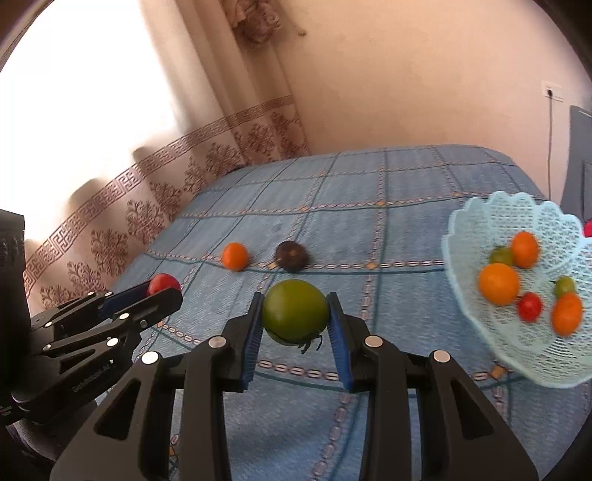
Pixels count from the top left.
What's farther from the viewpoint: the point at x=471, y=159 or the point at x=371, y=129?
Answer: Farther: the point at x=371, y=129
distance from camera to the point at x=375, y=63?
Answer: It's roughly 78.2 cm from the lens.
Would you say the point at x=382, y=100 lies more than 200 cm from where the camera is?
Answer: Nope.
I'm trying to figure out if the point at x=135, y=275 or the point at x=175, y=368 is closer to the camera. Which?
Answer: The point at x=175, y=368, it seems.
How far would I have to move to get from the point at x=375, y=63 to the point at x=379, y=270 in a straight line?
Answer: 108.5 cm or so.
the depth at the point at x=379, y=270?
Answer: Depth: 23.5 cm.
Could you work out the distance between the point at x=371, y=129 and the point at x=382, y=100?
Answer: Close to 17.6 cm.
